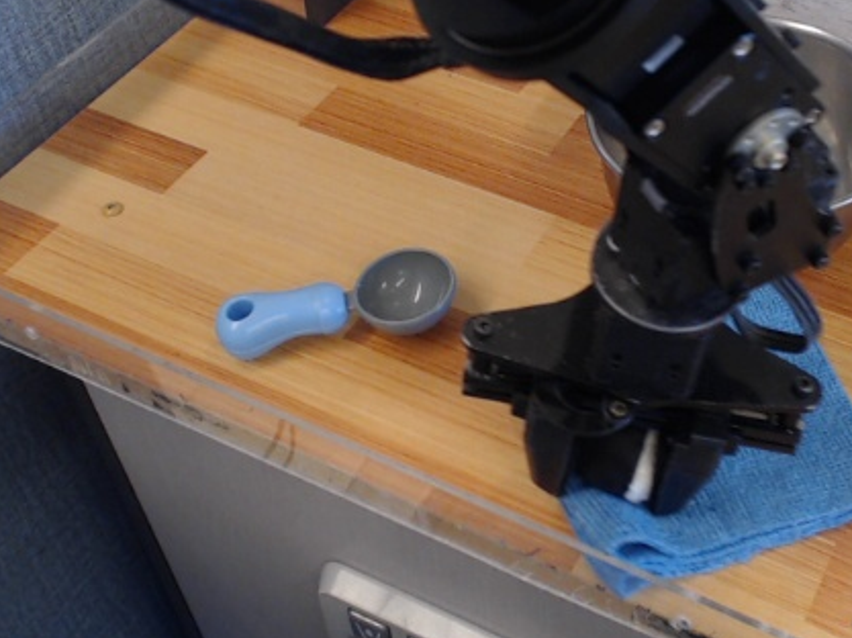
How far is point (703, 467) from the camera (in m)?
0.365
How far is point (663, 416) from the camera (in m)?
0.364
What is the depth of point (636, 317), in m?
0.305
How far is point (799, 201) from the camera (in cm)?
27.9
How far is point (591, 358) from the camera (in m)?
0.349
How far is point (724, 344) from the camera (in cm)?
35.8
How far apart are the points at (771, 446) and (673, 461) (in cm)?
3.0
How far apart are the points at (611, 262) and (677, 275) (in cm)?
2.6
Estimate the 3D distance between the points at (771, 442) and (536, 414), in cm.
7.1
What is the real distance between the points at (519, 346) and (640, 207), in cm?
7.3
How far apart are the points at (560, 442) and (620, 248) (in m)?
0.079
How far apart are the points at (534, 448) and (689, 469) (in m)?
0.046
